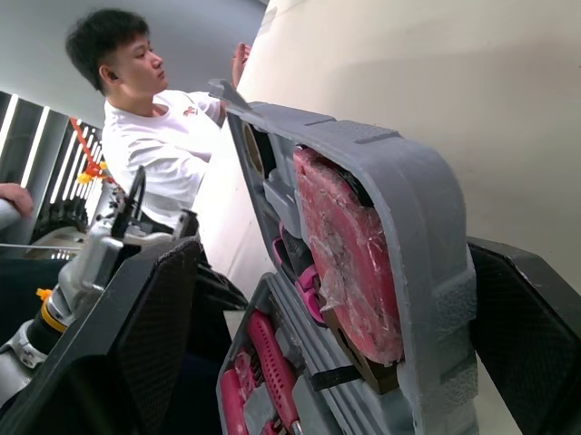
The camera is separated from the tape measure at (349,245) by 8cm.
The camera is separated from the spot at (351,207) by 7cm.
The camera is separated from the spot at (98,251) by 27cm.
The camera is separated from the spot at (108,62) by 102cm.
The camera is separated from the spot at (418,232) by 6cm.
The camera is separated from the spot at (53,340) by 34cm.
